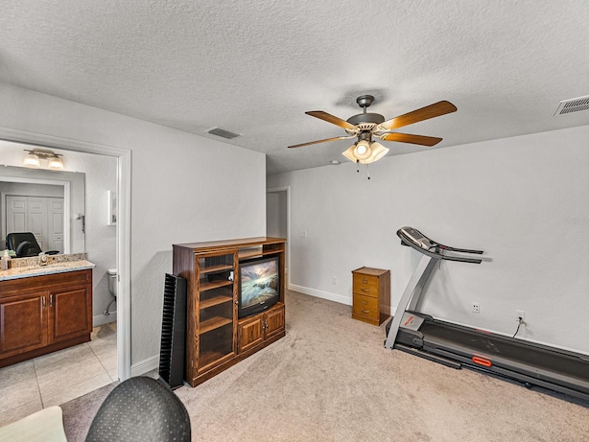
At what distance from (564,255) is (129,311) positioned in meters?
4.46

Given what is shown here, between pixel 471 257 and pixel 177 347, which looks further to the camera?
pixel 471 257

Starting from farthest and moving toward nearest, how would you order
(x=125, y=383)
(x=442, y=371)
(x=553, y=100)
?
(x=442, y=371) > (x=553, y=100) > (x=125, y=383)

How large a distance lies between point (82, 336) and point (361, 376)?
315cm

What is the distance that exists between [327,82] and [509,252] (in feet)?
9.70

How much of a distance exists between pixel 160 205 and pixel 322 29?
2.16 m

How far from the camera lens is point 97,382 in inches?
93.6

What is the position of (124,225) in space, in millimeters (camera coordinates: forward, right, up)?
(2376, -1561, -44)

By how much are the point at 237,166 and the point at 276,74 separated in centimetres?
187

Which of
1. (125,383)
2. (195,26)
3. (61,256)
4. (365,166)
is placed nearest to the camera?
(125,383)

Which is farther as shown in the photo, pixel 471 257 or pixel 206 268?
pixel 471 257

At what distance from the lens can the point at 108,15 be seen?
1.19 metres

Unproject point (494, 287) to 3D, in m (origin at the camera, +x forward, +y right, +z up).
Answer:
(3.17, 2.42, -0.80)

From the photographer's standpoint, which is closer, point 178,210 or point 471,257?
point 178,210

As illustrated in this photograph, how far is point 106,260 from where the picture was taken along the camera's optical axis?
3.57m

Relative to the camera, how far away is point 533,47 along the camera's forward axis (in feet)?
4.62

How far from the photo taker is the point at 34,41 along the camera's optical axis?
136 cm

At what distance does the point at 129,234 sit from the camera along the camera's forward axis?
94.5 inches

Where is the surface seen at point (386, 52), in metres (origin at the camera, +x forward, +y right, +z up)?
(1.46, 0.51, 0.94)

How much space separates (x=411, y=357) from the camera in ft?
9.22

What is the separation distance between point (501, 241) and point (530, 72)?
84.0 inches

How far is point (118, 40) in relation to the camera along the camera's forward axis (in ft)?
4.45

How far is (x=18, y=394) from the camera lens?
2.19 metres
